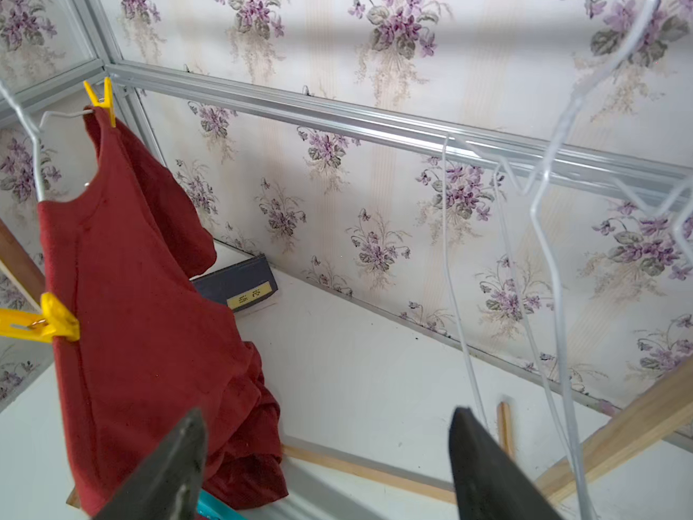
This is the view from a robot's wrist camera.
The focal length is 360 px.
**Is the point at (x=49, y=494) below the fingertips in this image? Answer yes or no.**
Yes.

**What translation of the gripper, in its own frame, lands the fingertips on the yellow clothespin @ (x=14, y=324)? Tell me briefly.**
Shift 16.4 cm left, 4.0 cm down and 8.2 cm forward.

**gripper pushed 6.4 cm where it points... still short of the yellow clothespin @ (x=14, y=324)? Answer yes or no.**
yes

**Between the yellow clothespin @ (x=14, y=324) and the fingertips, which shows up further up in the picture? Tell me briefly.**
In the picture, the yellow clothespin @ (x=14, y=324) appears further up.

